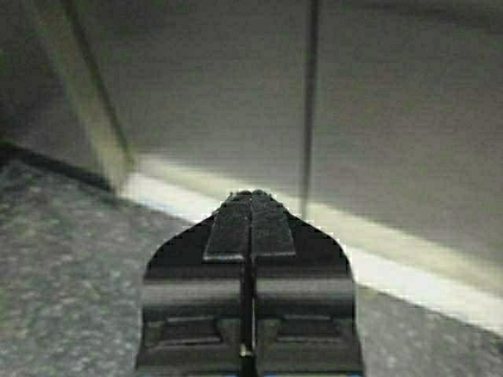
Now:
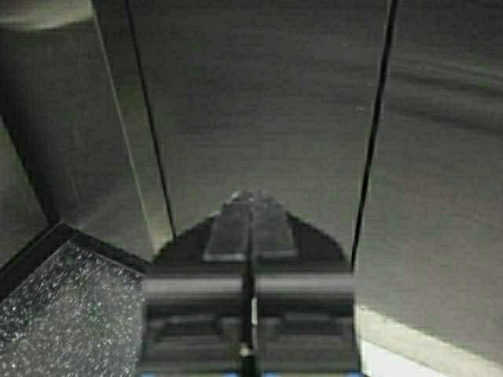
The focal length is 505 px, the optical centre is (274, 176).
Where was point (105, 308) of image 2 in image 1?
[61, 225]
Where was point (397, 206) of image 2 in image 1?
[341, 97]
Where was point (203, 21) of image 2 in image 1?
out of view
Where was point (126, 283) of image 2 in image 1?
[81, 198]
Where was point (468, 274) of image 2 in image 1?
[418, 163]
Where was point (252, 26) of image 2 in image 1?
out of view
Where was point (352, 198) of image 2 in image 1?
[295, 92]
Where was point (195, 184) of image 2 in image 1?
[133, 91]
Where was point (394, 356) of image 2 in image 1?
[353, 249]
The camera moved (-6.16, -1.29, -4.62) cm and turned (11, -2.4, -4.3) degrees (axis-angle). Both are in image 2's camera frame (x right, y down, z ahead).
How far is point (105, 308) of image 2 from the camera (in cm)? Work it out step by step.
In image 1: (61, 225)
Lens distortion: small
Without the rotation = (61, 225) rotated by (-11, 2.4, 4.3) degrees = (72, 308)
Shift in x = 72 − 105 = -33 px
Pixels from centre = 72 − 274 = -202 px
Depth = (focal length × move right − pixels from centre × move ahead) ÷ shift = (505 × (-6.16) − (-202) × (-4.62)) ÷ (-33) = (-3110.8 − 933.24) ÷ (-33) = -4044.04 ÷ (-33) = 122.5 cm
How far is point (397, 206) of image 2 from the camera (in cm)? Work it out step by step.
In image 1: (341, 97)
Lens distortion: small
Without the rotation = (341, 97) rotated by (-11, 2.4, 4.3) degrees = (364, 200)
Shift in x = 364 − 397 = -33 px
Pixels from centre = 364 − 274 = 90 px
Depth = (focal length × move right − pixels from centre × move ahead) ÷ shift = (505 × (-6.16) − 90 × (-4.62)) ÷ (-33) = (-3110.8 − (-415.8)) ÷ (-33) = -2695 ÷ (-33) = 81.7 cm
